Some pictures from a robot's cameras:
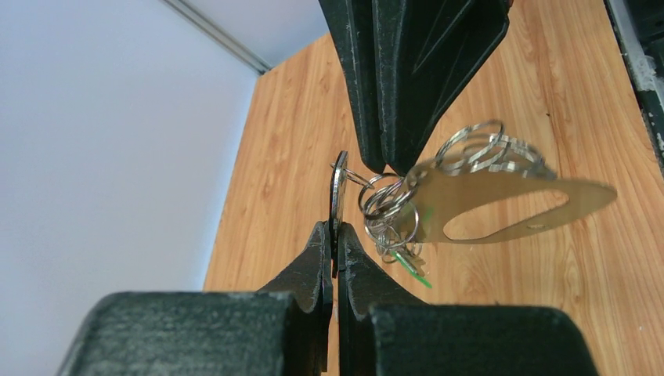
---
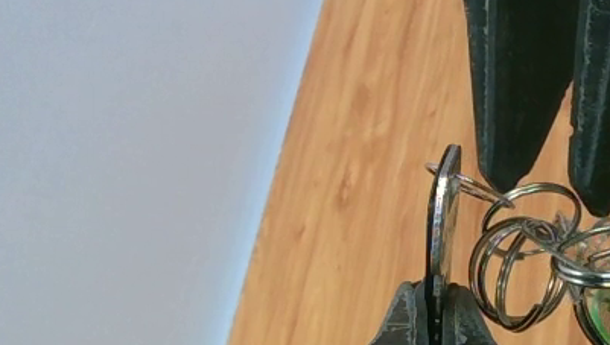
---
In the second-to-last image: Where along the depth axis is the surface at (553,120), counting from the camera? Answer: 35.1 centimeters
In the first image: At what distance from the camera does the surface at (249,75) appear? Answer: 92.0 centimeters
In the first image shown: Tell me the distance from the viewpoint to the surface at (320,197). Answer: 54.8 centimeters
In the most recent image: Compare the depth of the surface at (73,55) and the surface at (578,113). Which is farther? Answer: the surface at (73,55)
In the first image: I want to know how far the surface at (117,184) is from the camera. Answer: 62.3 centimeters
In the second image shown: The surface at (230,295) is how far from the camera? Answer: 77.4 centimeters
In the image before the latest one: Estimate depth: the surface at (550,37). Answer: 38.9 centimeters
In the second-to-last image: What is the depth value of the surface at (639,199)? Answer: 27.9 centimeters
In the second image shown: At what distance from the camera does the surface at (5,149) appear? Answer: 68.0 centimeters
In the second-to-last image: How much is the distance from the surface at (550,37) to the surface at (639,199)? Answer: 21.5 centimeters
